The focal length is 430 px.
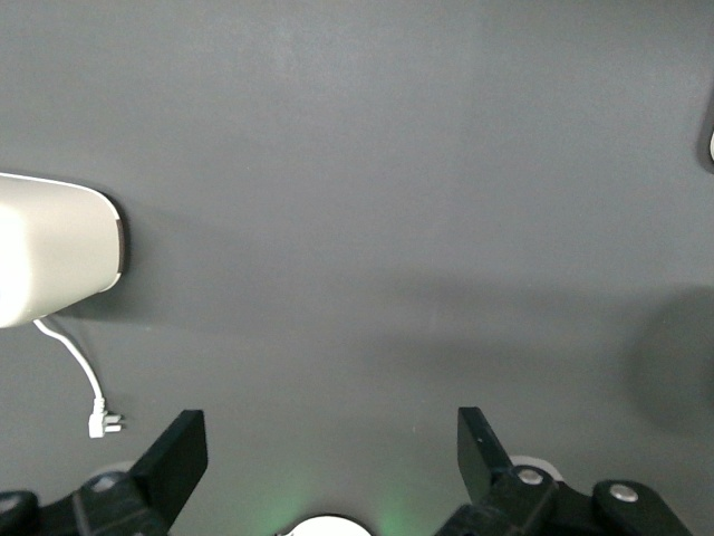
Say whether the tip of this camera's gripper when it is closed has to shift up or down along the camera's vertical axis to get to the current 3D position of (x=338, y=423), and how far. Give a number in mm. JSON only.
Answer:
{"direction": "down", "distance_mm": 148}

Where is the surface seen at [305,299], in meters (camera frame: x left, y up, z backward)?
(0.071, -0.035, -0.557)

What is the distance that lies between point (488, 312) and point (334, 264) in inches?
7.98

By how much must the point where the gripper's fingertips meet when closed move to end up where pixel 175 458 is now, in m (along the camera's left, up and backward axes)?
(0.044, 0.007, 0.037)

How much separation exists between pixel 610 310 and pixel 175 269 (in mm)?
553

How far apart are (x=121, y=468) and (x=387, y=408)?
0.42 meters

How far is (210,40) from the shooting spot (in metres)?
0.48

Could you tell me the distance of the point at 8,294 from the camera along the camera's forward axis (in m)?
0.40

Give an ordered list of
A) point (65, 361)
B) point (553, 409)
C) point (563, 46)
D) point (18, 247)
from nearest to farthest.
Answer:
point (18, 247) → point (563, 46) → point (553, 409) → point (65, 361)

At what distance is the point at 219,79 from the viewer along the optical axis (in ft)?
1.62

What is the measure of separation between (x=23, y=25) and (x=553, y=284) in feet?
2.27

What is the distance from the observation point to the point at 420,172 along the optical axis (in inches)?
19.87

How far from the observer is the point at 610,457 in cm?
58.4

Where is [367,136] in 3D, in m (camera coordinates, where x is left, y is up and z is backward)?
(-0.008, 0.157, -0.499)

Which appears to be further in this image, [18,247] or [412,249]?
[412,249]

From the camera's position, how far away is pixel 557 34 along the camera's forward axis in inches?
17.98

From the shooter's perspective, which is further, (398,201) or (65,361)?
(65,361)

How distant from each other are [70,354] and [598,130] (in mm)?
739

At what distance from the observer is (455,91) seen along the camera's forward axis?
1.571 ft

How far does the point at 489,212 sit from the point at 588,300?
16.8cm

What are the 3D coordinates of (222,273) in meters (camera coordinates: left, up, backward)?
(0.178, 0.000, -0.556)

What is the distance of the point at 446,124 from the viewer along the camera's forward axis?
1.604 ft

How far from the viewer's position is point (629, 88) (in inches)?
18.30

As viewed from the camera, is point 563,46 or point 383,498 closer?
point 563,46

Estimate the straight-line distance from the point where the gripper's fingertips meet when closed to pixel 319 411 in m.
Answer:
0.46

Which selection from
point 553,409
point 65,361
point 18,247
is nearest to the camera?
point 18,247

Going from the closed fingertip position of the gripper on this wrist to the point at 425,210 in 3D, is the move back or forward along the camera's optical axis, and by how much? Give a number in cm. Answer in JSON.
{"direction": "forward", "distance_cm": 35.2}
